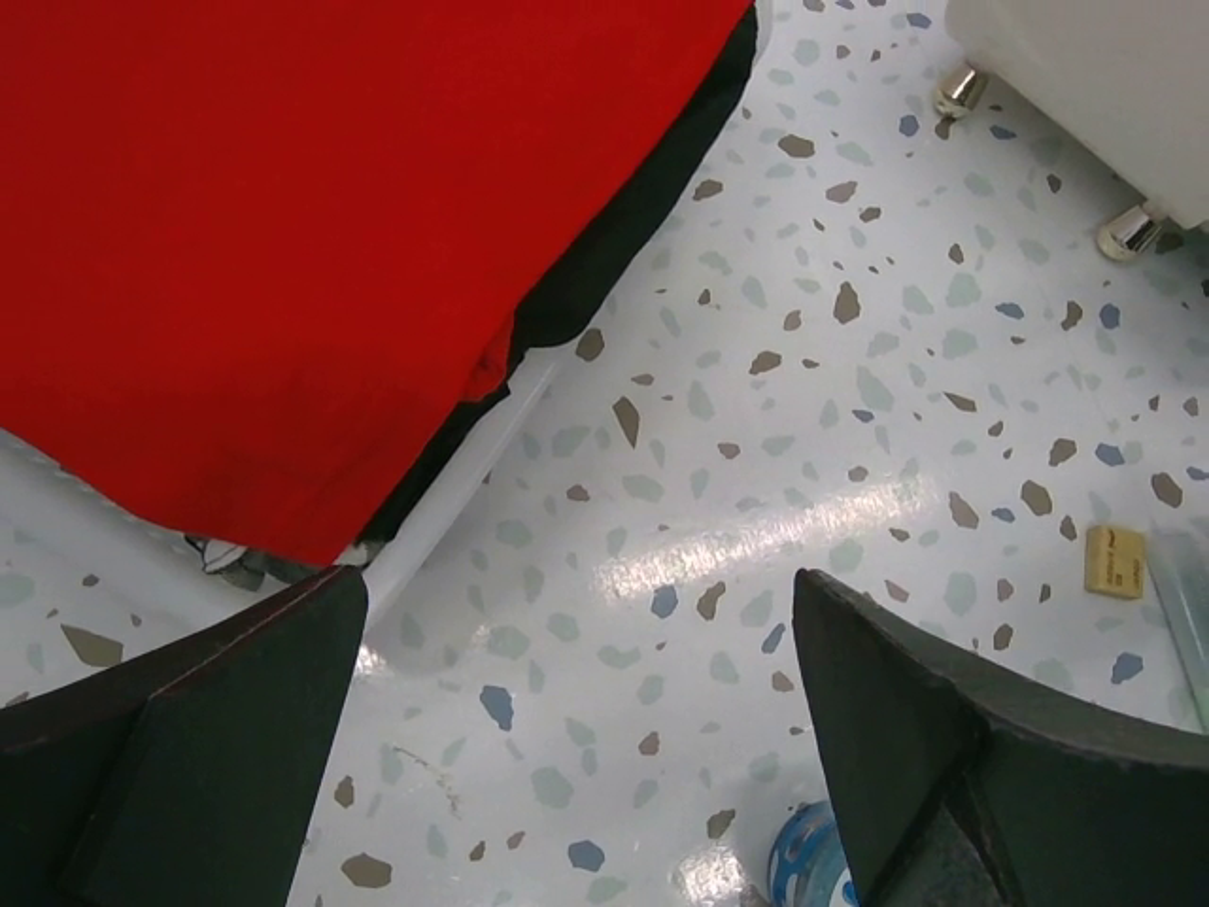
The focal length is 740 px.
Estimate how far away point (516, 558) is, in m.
0.348
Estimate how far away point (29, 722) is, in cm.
7.1
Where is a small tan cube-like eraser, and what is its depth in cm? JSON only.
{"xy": [1115, 567], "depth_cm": 34.9}
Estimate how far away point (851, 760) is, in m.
0.113
